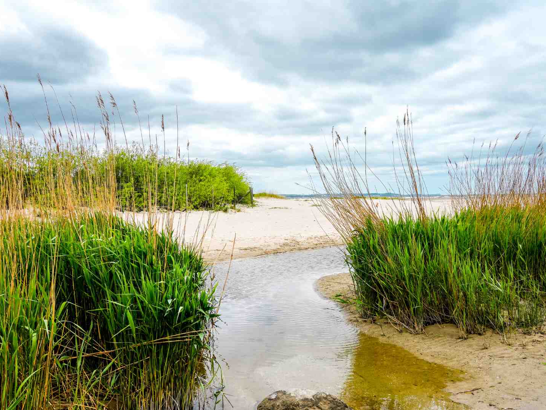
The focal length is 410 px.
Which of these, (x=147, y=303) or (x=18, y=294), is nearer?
(x=18, y=294)

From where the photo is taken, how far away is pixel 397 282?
4.34 meters

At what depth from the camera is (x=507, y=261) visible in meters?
4.69

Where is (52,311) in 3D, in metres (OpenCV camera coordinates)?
(-1.25, 0.61, 2.42)

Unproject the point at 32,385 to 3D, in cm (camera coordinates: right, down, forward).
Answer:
(-130, 98, 231)

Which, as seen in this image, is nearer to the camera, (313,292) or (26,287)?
(26,287)

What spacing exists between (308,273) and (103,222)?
4.09m

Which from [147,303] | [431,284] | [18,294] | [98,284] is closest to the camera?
[18,294]

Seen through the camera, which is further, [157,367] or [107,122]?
[107,122]

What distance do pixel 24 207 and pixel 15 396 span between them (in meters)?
2.94

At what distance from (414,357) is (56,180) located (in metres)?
5.07

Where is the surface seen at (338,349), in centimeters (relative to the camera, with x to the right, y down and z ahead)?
(67, 146, 407)

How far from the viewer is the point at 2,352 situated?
2205 millimetres

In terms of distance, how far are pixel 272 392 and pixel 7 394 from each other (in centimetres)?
176

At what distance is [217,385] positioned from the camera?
3.38 m

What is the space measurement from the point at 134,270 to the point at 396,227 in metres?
2.90

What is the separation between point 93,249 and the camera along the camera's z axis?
11.5ft

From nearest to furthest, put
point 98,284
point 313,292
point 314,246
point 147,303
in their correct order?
point 147,303
point 98,284
point 313,292
point 314,246

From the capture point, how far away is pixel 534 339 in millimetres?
3575

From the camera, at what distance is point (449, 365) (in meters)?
3.46

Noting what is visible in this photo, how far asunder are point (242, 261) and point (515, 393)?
6.31 metres

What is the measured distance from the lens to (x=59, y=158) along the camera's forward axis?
474 centimetres

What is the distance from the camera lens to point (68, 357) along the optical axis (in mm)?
2767
